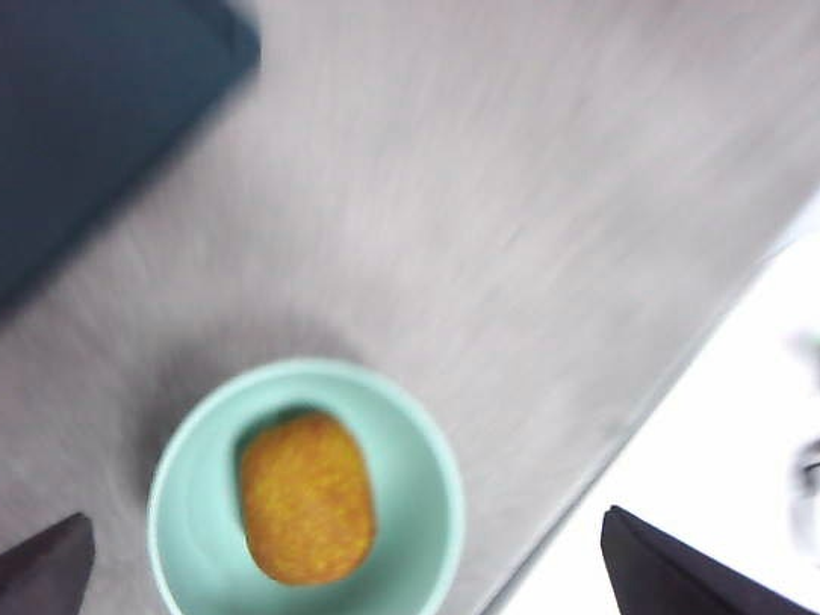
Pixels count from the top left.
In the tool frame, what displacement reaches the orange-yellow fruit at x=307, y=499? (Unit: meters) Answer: Left 0.019 meters; down 0.080 meters; forward 0.139 meters.
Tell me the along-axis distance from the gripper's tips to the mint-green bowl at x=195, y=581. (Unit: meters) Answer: 0.129 meters.
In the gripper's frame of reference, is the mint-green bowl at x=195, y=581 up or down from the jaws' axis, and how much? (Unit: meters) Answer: Down 0.112 meters.
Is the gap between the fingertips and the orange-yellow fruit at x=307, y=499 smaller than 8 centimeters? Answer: No.
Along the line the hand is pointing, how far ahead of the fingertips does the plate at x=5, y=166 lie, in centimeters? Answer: 22.9 centimeters.
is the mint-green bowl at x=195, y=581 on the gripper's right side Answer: No.
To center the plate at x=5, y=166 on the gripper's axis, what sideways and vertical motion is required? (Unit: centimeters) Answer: Left 16.2 centimeters; up 4.4 centimeters.
